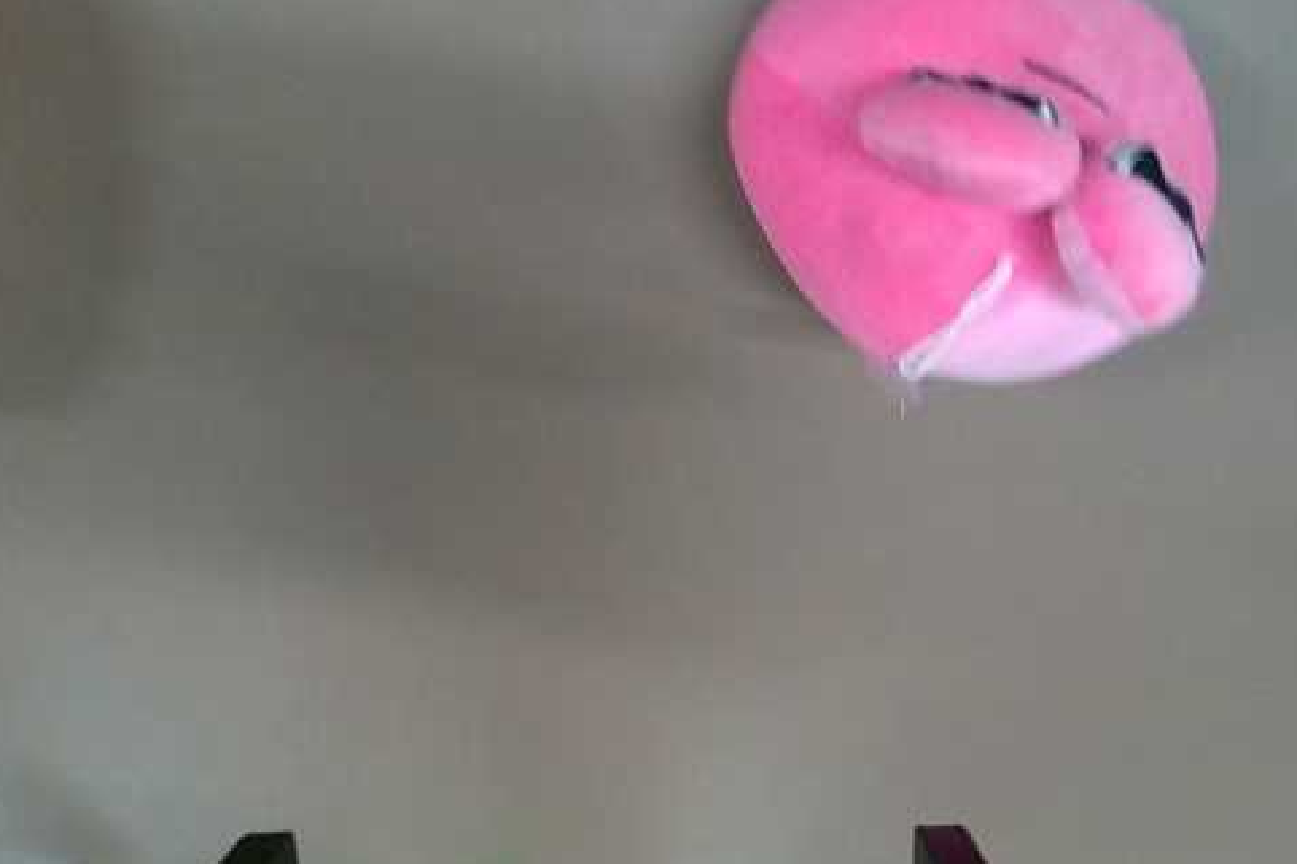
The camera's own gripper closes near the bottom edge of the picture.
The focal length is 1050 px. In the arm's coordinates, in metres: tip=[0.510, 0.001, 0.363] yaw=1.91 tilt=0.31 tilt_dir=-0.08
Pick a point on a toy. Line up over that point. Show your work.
Toy: pixel (967, 152)
Going straight down, the gripper lands at: (741, 298)
Gap right in the picture ≈ 0.073 m
Gap up in the picture ≈ 0.087 m
Picture right, in the arm's axes = (cos(yaw), sin(yaw)) = (cos(1.91), sin(1.91)) = (-0.333, 0.943)
Picture up, in the arm's axes = (-sin(yaw), cos(yaw)) = (-0.943, -0.333)
Move = gap right × picture right + gap up × picture up = 0.073 × (-0.333, 0.943) + 0.087 × (-0.943, -0.333) = (-0.106, 0.040) m
Target = tip + move = (0.510, 0.001) + (-0.106, 0.040) = (0.404, 0.041) m
Distance to move = √((-0.106)² + 0.040²) = 0.113 m
Lined up before moving (within 0.02 m)? 0.113 ≥ 0.02, so no
